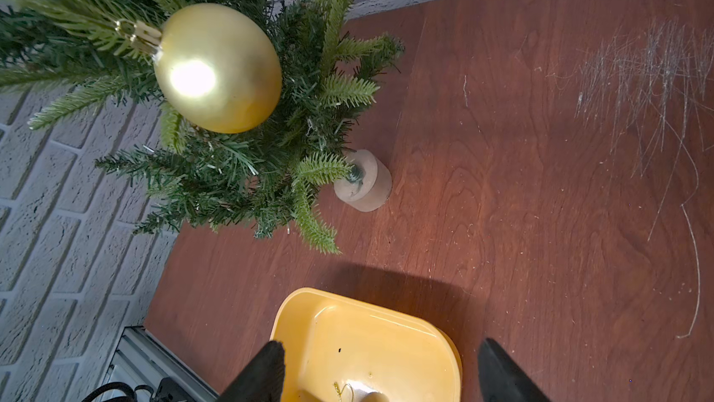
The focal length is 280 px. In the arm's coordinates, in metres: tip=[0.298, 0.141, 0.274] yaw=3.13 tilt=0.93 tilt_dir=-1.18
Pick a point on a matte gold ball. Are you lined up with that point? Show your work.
Matte gold ball: at (216, 63)
Spot straight below the gripper: (494, 327)
Error right in the picture ≈ -0.063 m
Error up in the picture ≈ 0.108 m
Picture right, in the arm's axes = (cos(yaw), sin(yaw)) = (cos(3.13), sin(3.13)) = (-1.000, 0.012)
Picture up, in the arm's axes = (-sin(yaw), cos(yaw)) = (-0.012, -1.000)
Move = error right × picture right + error up × picture up = -0.063 × (-1.000, 0.012) + 0.108 × (-0.012, -1.000) = (0.062, -0.109) m
New position = tip + move = (0.298, 0.141) + (0.062, -0.109) = (0.360, 0.032) m
Distance to move = √(0.062² + (-0.109)²) = 0.125 m
Lined up (within 0.02 m)? 0.125 ≥ 0.02, so no
